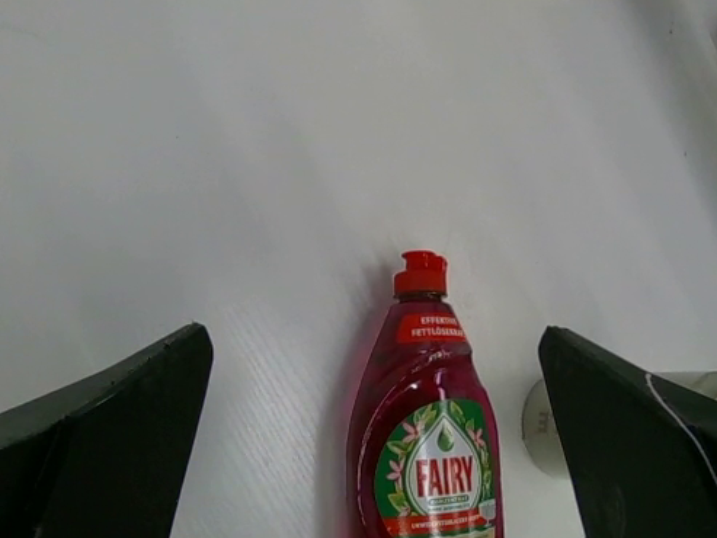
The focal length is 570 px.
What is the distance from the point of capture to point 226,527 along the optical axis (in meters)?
0.29

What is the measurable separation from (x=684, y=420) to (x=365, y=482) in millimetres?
224

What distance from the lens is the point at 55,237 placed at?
284 mm

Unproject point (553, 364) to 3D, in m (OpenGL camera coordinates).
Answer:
(0.049, -0.024, -0.139)

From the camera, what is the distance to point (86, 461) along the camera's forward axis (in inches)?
3.44

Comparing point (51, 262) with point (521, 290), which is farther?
point (521, 290)

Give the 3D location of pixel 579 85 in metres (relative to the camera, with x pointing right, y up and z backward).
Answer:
(0.180, 0.149, -0.450)

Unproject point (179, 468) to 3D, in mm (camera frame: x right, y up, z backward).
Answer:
(-40, -44, -127)

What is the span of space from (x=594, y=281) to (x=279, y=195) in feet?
0.80

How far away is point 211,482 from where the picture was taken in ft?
0.95

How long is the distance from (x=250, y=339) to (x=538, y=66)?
306 mm

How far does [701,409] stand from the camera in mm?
87

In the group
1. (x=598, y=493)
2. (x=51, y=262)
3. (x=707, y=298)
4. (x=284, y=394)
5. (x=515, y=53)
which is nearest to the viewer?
(x=598, y=493)

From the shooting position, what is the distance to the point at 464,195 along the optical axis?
384 millimetres

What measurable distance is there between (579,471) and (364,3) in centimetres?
34.6

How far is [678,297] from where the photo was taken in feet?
1.48

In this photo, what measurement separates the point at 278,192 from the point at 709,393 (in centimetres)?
25.2

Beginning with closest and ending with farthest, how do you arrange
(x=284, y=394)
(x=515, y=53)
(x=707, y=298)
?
1. (x=284, y=394)
2. (x=515, y=53)
3. (x=707, y=298)

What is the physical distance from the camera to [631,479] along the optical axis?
0.10m

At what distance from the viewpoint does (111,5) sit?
0.32 m

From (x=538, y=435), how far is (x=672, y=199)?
0.828 ft

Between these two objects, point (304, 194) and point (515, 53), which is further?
point (515, 53)

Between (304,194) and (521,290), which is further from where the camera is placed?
(521,290)
